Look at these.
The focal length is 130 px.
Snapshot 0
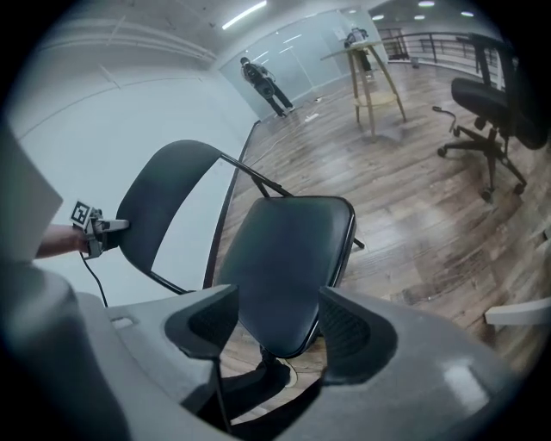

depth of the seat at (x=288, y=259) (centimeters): 29.0
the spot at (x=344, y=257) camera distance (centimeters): 23.7
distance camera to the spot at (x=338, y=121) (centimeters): 123.8
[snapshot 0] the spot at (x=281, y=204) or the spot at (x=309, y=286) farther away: spot at (x=281, y=204)
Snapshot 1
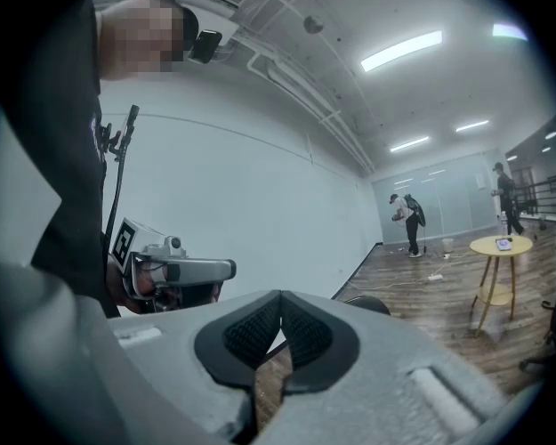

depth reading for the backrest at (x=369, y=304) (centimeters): 46.2
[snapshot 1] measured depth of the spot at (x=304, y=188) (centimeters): 164.5
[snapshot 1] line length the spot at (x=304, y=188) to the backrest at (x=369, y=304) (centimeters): 142.8
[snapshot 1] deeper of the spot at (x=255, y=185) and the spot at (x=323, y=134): spot at (x=323, y=134)
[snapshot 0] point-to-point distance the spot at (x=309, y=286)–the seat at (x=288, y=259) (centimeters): 7.8
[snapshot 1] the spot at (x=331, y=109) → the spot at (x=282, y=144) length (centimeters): 94.0
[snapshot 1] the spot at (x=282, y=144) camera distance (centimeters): 149.3
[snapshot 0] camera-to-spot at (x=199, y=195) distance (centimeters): 127.2
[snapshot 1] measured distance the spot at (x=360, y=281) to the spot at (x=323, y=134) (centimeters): 298.0
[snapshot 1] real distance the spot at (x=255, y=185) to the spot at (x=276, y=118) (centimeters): 109.7
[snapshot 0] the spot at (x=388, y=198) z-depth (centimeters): 58.0
